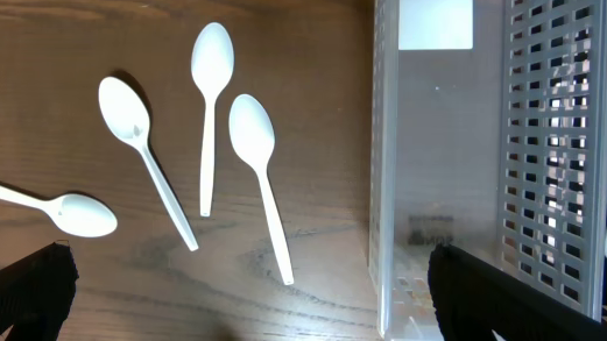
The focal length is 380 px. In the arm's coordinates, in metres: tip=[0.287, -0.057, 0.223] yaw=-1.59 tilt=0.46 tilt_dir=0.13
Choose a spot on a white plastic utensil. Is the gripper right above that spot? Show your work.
White plastic utensil: at (212, 62)
Going straight down, the gripper lands at: (266, 172)
Gap right in the picture ≈ -0.047 m
Gap up in the picture ≈ 0.095 m
Picture right, in the arm's axes = (cos(yaw), sin(yaw)) = (cos(-1.59), sin(-1.59)) = (-0.019, -1.000)
Picture up, in the arm's axes = (-sin(yaw), cos(yaw)) = (1.000, -0.019)
Move = gap right × picture right + gap up × picture up = -0.047 × (-0.019, -1.000) + 0.095 × (1.000, -0.019) = (0.096, 0.045) m
Target = tip + move = (0.287, -0.057) + (0.096, 0.045) = (0.383, -0.012) m
Length of the move = √(0.096² + 0.045²) = 0.106 m
Lined up (within 0.02 m)? 0.106 ≥ 0.02, so no
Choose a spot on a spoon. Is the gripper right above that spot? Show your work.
Spoon: at (251, 127)
Going straight down, the gripper lands at: (266, 172)
Gap right in the picture ≈ -0.013 m
Gap up in the picture ≈ 0.039 m
Picture right, in the arm's axes = (cos(yaw), sin(yaw)) = (cos(-1.59), sin(-1.59)) = (-0.019, -1.000)
Picture up, in the arm's axes = (-sin(yaw), cos(yaw)) = (1.000, -0.019)
Move = gap right × picture right + gap up × picture up = -0.013 × (-0.019, -1.000) + 0.039 × (1.000, -0.019) = (0.039, 0.012) m
Target = tip + move = (0.287, -0.057) + (0.039, 0.012) = (0.326, -0.045) m
Length of the move = √(0.039² + 0.012²) = 0.041 m
Lined up (within 0.02 m)? 0.041 ≥ 0.02, so no
